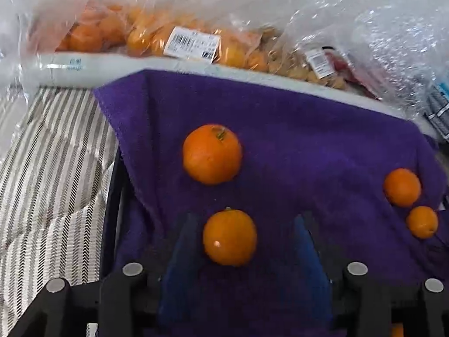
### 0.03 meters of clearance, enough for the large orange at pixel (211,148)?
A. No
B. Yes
A

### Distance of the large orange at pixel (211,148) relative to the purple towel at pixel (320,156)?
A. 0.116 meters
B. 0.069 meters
A

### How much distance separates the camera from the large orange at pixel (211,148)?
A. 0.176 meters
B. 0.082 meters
A

